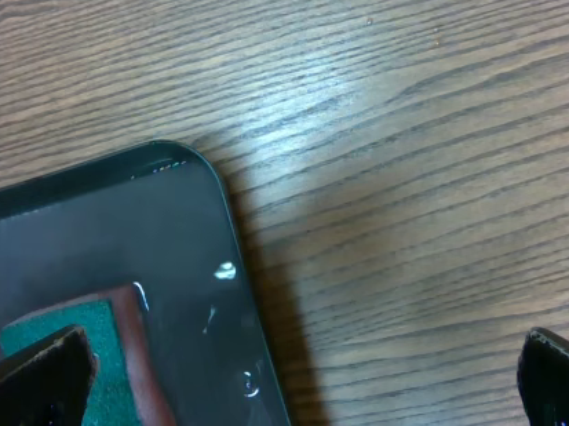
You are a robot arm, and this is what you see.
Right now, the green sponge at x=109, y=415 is 15 centimetres from the gripper tips.
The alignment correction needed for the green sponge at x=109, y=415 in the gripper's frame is 9 centimetres to the left and 11 centimetres down.
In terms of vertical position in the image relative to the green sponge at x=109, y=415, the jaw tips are further up.
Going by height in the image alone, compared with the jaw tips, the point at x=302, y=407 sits lower.
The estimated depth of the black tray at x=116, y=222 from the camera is 22 centimetres.
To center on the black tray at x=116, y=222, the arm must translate left.
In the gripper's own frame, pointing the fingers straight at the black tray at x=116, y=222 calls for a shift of 9 centimetres to the left and 4 centimetres down.
